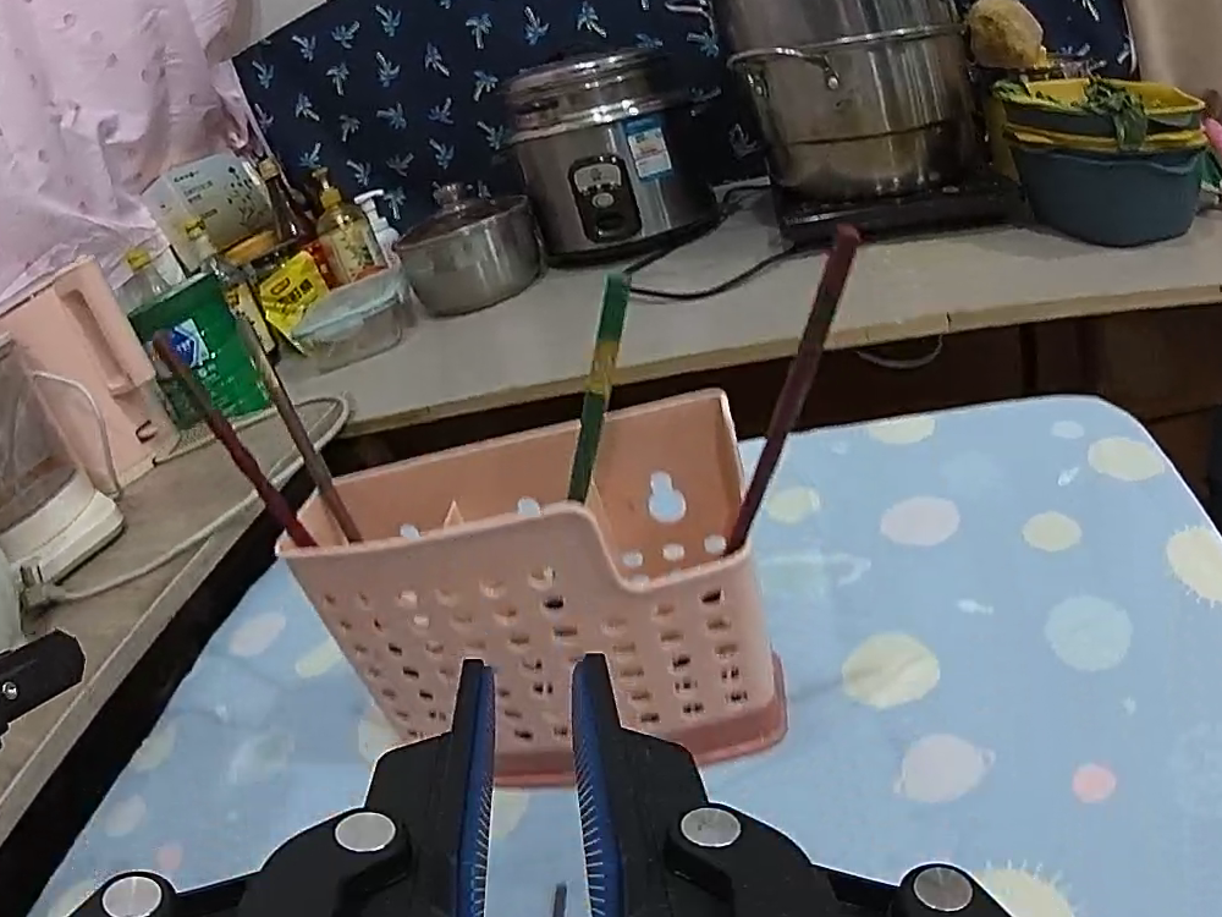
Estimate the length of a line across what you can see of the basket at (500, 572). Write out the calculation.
Real span ≈ 15.5 cm
Edges: (494, 441), (571, 775)
Span in pixels = √((571 - 494)² + (775 - 441)²) = 343 px
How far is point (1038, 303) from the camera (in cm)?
50.7
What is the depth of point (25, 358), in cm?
63.8
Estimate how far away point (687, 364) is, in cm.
62.2
